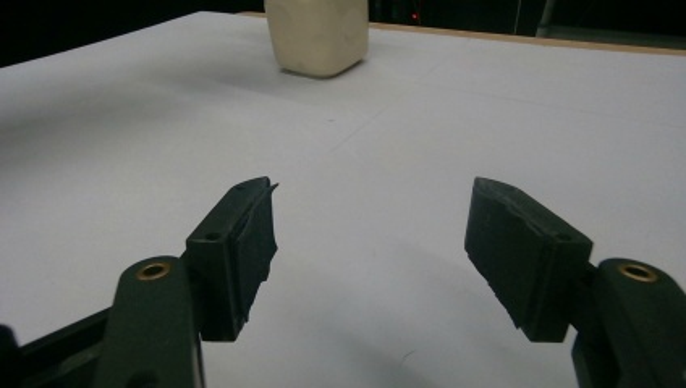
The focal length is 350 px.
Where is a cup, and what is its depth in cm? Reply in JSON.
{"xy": [317, 31], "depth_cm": 31.1}
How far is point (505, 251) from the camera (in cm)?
8.3
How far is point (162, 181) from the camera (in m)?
0.228
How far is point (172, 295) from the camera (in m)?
0.061
